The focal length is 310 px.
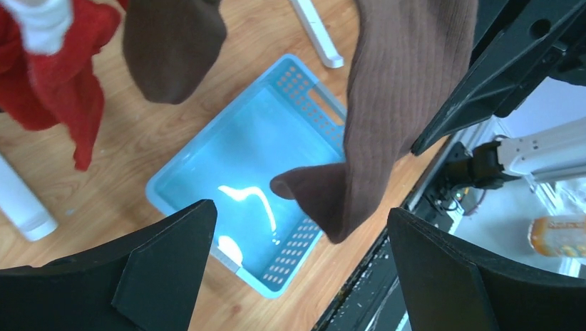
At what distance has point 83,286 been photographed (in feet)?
0.20

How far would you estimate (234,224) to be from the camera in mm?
456

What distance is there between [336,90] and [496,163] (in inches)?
12.99

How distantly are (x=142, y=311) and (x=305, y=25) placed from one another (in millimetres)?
607

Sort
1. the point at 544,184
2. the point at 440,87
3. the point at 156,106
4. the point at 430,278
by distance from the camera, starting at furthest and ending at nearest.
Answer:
the point at 544,184
the point at 156,106
the point at 440,87
the point at 430,278

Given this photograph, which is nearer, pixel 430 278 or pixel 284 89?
pixel 430 278

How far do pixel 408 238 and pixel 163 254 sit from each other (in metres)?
0.09

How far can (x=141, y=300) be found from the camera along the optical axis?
8.4 centimetres

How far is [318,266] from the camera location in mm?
505

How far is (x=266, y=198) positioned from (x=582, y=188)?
0.87 m

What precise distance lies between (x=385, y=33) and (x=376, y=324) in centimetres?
53.2

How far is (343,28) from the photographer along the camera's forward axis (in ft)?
2.14

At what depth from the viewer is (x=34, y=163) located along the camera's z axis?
36.8 cm

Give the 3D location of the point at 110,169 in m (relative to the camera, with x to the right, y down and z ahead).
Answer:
(-0.237, 0.005, 0.403)

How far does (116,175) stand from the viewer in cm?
40.4

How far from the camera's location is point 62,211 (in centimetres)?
37.0

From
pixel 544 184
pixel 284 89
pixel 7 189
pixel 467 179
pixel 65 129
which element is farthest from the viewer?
pixel 544 184

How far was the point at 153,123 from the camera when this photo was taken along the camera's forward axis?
0.44 m

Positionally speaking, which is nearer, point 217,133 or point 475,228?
point 217,133

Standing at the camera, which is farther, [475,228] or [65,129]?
[475,228]

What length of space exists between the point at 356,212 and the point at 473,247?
65 millimetres

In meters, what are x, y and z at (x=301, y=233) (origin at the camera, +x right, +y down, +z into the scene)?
(0.013, 0.102, 0.463)

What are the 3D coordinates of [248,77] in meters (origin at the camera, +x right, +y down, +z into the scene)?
(-0.075, -0.148, 0.524)
